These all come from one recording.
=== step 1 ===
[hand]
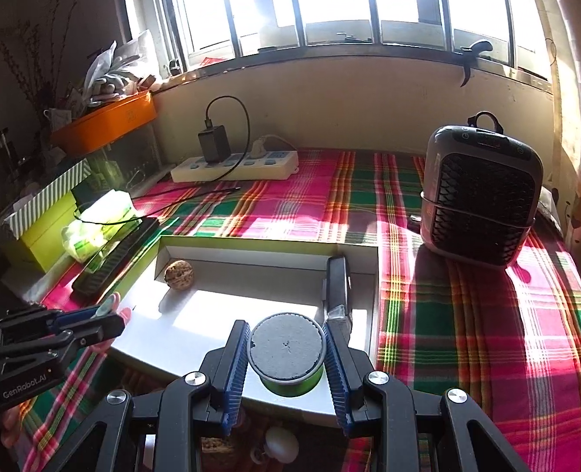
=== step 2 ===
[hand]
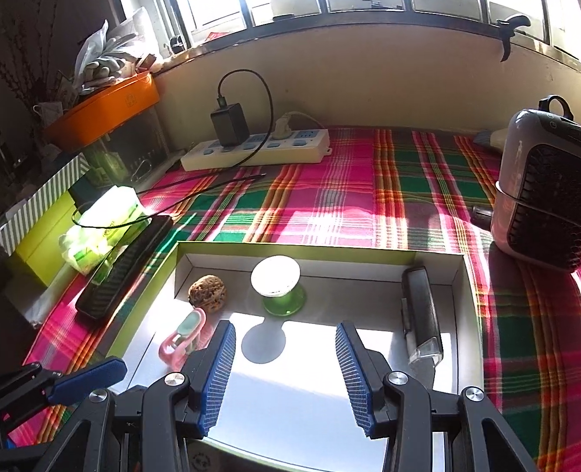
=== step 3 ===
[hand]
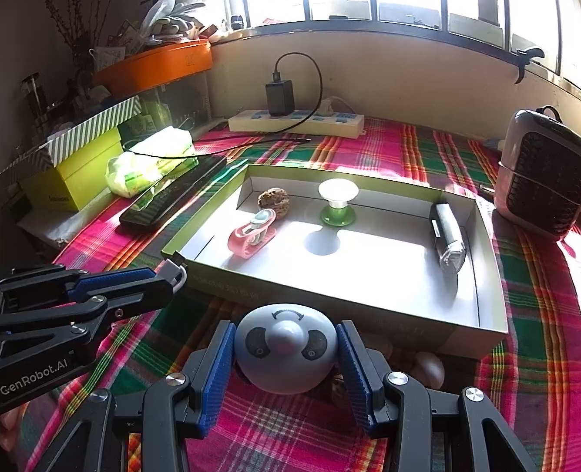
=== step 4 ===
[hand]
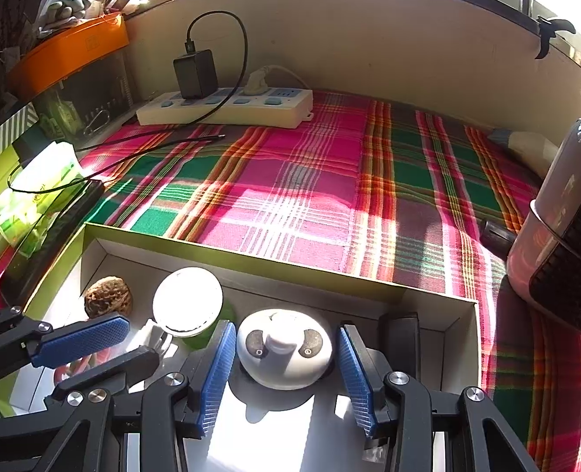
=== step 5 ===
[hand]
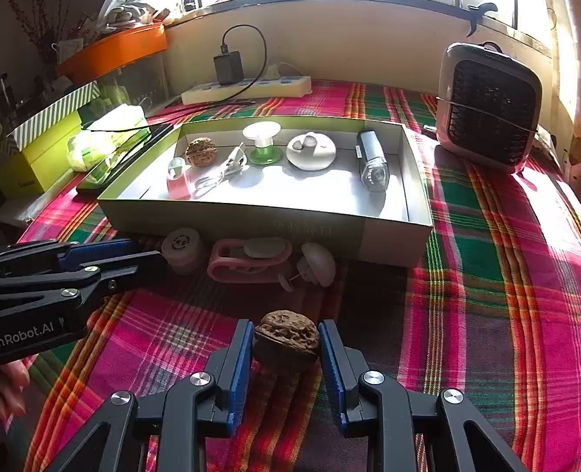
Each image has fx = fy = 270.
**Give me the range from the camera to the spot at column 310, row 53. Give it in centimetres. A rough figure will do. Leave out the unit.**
47

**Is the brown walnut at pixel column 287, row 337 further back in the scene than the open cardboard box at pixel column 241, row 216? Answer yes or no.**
no

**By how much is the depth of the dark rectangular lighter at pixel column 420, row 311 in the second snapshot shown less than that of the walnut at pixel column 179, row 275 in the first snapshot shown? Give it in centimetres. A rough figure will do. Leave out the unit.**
10

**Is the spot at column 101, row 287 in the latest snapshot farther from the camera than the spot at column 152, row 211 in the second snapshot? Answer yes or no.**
no

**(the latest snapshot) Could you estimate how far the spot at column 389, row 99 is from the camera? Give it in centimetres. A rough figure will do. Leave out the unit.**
41

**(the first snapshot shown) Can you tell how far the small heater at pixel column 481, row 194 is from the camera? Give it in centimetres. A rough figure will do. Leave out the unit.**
19

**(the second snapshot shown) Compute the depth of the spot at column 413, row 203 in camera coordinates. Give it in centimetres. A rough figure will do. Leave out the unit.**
26

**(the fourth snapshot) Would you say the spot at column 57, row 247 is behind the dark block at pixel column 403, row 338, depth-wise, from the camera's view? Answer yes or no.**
yes

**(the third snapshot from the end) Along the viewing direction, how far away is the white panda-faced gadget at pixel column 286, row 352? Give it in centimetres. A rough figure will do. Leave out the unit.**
10

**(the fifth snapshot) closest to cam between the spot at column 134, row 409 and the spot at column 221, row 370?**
spot at column 134, row 409

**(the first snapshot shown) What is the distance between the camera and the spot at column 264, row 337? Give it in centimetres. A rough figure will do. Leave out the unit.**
11

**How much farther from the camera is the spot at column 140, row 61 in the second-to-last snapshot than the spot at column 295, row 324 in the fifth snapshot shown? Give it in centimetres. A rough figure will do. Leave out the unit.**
27

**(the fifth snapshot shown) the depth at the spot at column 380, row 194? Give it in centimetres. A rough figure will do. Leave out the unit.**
20

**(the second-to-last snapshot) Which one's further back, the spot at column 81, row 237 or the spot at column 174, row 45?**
spot at column 174, row 45

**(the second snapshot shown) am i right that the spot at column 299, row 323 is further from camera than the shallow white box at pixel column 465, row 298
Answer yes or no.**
yes

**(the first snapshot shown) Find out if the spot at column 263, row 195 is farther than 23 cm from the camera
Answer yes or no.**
yes

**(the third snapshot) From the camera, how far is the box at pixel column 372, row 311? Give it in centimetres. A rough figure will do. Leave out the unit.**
14

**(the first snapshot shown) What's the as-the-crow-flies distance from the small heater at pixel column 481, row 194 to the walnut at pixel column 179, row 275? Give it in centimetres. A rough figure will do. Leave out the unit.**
29

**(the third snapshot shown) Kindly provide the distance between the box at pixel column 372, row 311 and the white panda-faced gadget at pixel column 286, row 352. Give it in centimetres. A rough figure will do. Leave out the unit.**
6

